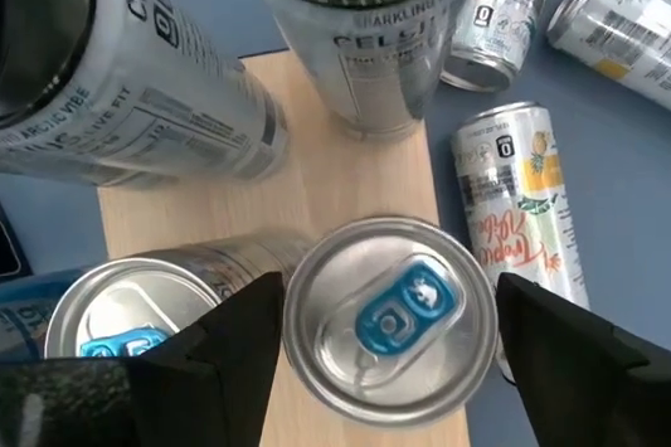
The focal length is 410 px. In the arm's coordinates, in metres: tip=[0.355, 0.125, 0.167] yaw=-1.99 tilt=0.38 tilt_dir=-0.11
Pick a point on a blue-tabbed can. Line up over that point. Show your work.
Blue-tabbed can: pixel (388, 314)
Going straight down, the gripper lands at: (397, 289)
Error right in the picture ≈ -0.002 m
Error up in the picture ≈ -0.004 m
Picture right, in the arm's axes = (cos(yaw), sin(yaw)) = (cos(-1.99), sin(-1.99)) = (-0.407, -0.913)
Picture up, in the arm's axes = (-sin(yaw), cos(yaw)) = (0.913, -0.407)
Move = error right × picture right + error up × picture up = -0.002 × (-0.407, -0.913) + (-0.004) × (0.913, -0.407) = (-0.003, 0.003) m
New position = tip + move = (0.355, 0.125) + (-0.003, 0.003) = (0.352, 0.128) m
Distance to move = √((-0.003)² + 0.003²) = 0.004 m
Lined up before the move (within 0.02 m)? 0.004 < 0.02, so yes
